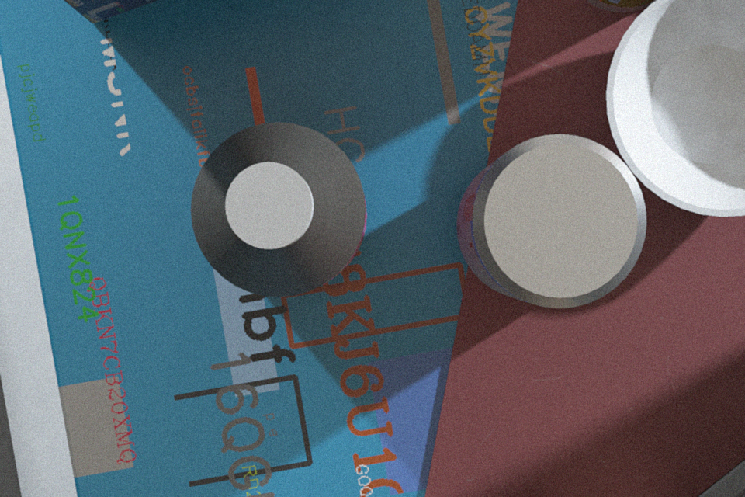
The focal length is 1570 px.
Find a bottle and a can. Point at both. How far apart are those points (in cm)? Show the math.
Bottle: pixel (278, 210), depth ≈ 54.2 cm
Can: pixel (553, 222), depth ≈ 59.2 cm
Difference in the image plane ≈ 10.1 cm
Depth difference = 59.2 − 54.2 = 5.0 cm
Total distance = √(difference in the image plane² + depth difference²) = √(10.1² + 5.0²) = 11.3 cm
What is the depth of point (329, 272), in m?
0.591
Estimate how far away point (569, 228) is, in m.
0.592
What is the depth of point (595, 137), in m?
0.715
